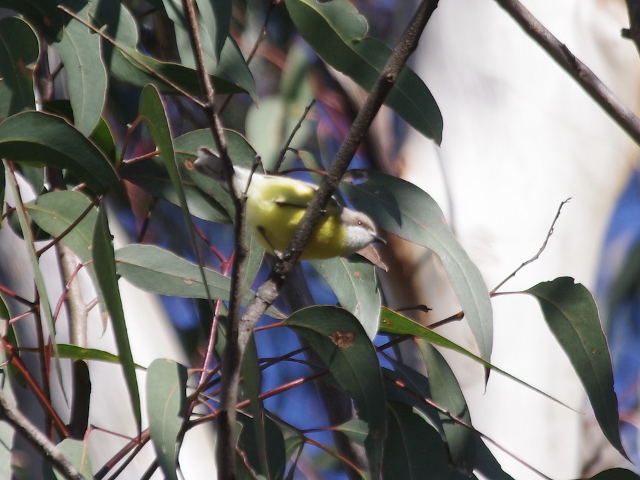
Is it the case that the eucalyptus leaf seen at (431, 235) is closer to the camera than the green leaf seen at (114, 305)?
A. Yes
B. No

B.

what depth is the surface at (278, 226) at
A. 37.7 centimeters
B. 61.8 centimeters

B.

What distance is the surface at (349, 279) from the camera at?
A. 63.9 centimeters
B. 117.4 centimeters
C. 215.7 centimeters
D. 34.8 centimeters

A.

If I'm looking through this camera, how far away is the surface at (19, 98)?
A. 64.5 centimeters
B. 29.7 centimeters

A.

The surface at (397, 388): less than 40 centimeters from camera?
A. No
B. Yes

A.

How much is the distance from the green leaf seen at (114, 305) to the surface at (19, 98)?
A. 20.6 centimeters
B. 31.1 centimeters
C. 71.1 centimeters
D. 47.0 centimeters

A.

